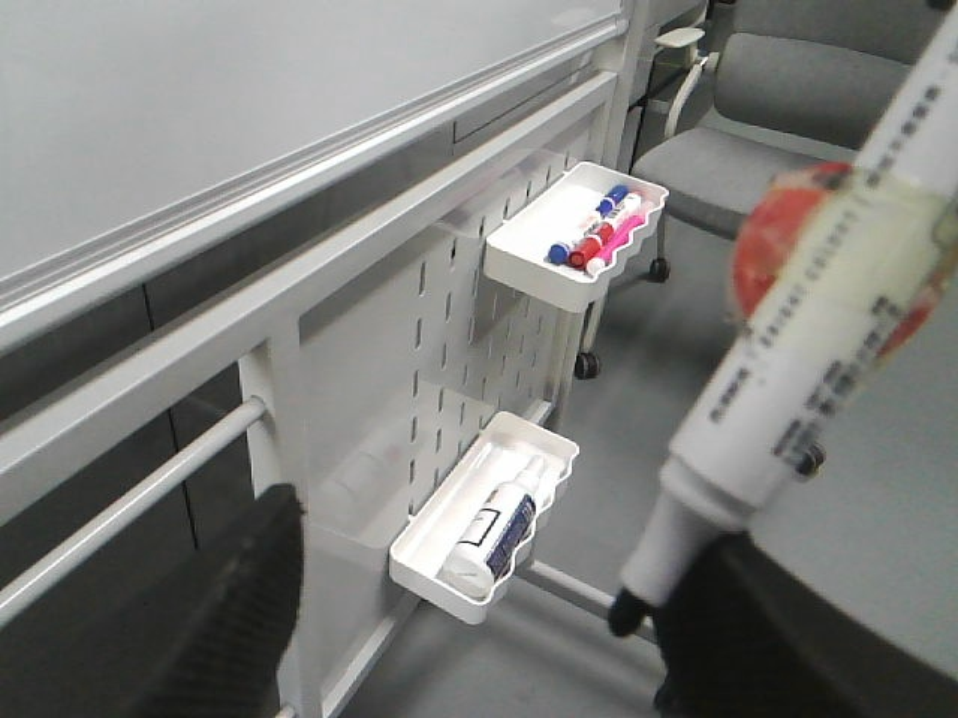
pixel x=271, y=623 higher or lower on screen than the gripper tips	lower
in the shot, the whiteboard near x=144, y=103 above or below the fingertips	above
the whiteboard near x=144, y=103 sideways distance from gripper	left 10.1 cm
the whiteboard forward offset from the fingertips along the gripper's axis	14.3 cm
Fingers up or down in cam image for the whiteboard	up
